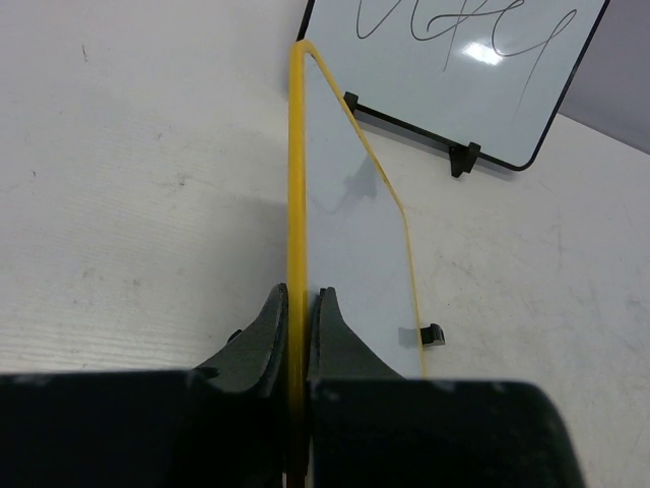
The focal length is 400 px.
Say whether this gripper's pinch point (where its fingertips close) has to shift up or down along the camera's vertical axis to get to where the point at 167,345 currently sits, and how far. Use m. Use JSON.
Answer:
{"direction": "down", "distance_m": 0.047}

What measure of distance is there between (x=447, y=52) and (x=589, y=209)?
0.997 ft

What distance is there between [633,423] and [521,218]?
0.783ft

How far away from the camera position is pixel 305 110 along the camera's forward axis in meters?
0.166

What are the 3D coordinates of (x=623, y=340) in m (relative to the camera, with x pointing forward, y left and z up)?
(0.450, -0.342, -0.104)

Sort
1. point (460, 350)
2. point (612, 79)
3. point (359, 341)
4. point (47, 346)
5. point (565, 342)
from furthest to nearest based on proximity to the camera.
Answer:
point (612, 79)
point (565, 342)
point (460, 350)
point (47, 346)
point (359, 341)

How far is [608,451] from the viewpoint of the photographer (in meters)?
0.378

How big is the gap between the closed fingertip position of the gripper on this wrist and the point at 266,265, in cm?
16.7

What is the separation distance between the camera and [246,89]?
0.370 meters

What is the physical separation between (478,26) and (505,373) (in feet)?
1.094

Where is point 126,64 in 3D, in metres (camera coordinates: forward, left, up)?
(0.330, 0.164, 0.153)

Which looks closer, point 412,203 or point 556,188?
point 412,203

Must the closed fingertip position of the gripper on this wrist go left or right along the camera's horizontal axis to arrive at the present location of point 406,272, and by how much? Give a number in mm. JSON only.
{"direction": "right", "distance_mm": 75}

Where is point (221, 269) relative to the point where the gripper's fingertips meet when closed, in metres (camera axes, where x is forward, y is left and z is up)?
(0.147, 0.070, 0.001)

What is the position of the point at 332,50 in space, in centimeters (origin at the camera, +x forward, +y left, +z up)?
(36.1, -0.9, 18.0)

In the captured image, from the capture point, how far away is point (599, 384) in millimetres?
408

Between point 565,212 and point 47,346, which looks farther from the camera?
point 565,212

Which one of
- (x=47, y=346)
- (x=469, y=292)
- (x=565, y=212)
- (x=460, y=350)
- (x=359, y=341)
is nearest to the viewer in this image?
(x=359, y=341)

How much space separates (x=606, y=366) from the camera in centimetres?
42.3

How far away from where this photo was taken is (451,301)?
0.372m

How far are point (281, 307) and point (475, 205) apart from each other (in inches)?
14.55

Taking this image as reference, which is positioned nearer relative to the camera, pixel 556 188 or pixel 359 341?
pixel 359 341

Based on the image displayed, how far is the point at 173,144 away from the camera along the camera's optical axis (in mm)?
319

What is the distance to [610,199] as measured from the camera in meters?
0.555

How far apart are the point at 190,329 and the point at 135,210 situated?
0.095 m

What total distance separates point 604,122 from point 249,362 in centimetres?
78.7

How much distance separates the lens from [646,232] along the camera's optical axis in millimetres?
560
